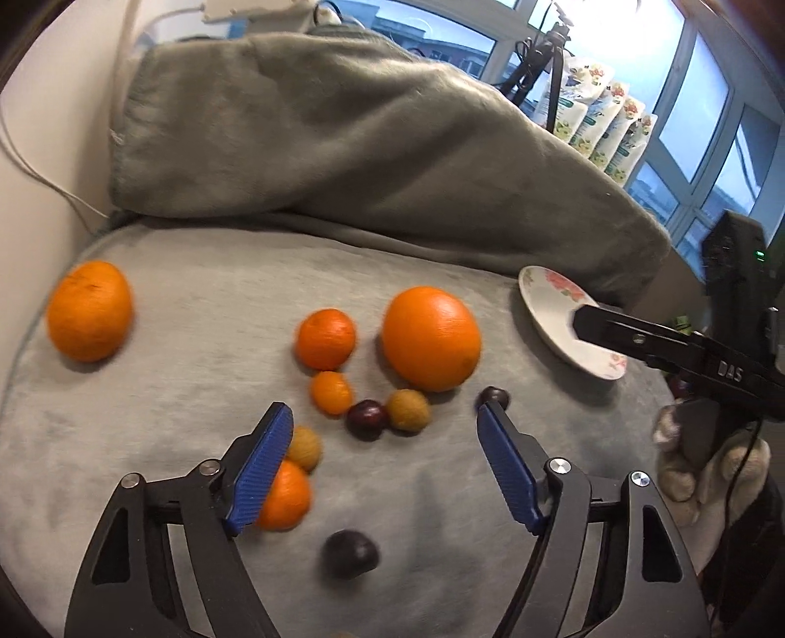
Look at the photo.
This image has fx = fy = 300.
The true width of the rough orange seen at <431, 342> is 6.9 cm.
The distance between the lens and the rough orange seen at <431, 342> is 18.3 cm.
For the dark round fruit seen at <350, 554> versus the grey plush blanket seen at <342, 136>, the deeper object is the grey plush blanket.
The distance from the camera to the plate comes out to 35.4 cm.
